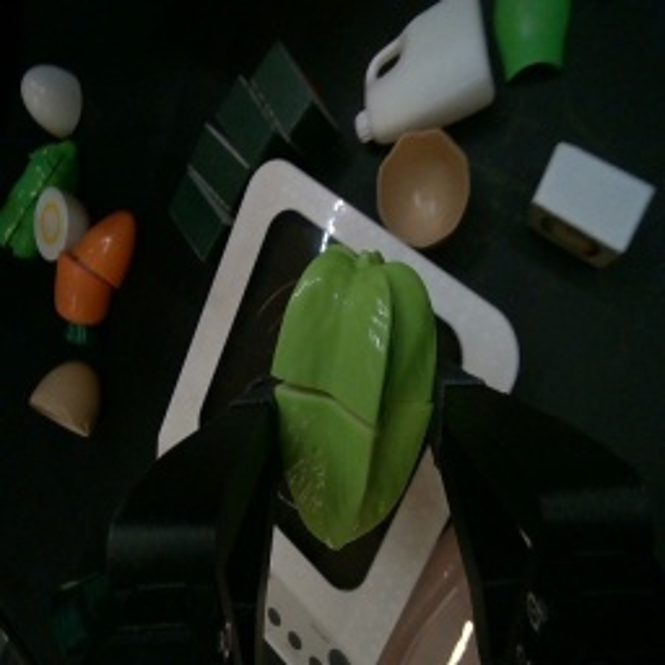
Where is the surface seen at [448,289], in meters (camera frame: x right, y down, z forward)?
(0.061, -0.017, 0.213)

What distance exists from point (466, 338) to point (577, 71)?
0.120 meters

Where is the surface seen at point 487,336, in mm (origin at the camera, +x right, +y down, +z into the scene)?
(78, 1, 205)

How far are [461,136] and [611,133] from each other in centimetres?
7.4

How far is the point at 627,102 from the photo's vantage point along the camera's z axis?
0.661 ft

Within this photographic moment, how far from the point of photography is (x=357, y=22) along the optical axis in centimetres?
25.6

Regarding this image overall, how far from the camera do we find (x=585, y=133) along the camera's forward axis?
20.8 centimetres

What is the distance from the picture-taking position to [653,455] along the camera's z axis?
19.4 cm

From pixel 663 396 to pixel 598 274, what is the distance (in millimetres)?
52

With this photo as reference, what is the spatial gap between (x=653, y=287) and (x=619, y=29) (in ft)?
0.324

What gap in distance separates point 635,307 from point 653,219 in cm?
3.3

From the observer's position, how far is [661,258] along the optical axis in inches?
7.59

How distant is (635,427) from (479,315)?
8.4 centimetres

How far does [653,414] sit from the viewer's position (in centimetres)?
19.3

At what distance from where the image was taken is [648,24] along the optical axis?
20.0cm

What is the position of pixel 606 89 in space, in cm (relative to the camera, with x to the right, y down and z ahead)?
(13.9, -9.3, 20.5)

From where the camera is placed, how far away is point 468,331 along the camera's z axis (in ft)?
0.683

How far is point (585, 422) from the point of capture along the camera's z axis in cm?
20.5
